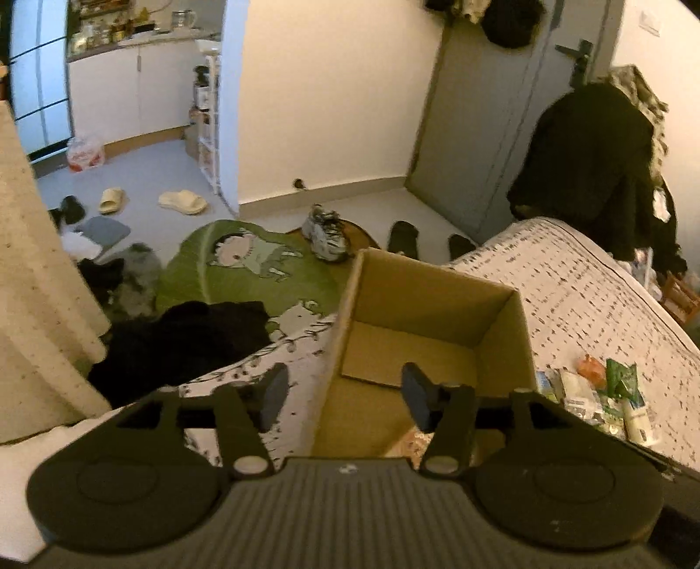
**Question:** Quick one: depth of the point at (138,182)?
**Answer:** about 1.4 metres

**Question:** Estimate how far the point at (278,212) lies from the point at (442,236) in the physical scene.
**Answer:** about 0.7 metres

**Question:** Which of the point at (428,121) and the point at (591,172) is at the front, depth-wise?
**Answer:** the point at (591,172)

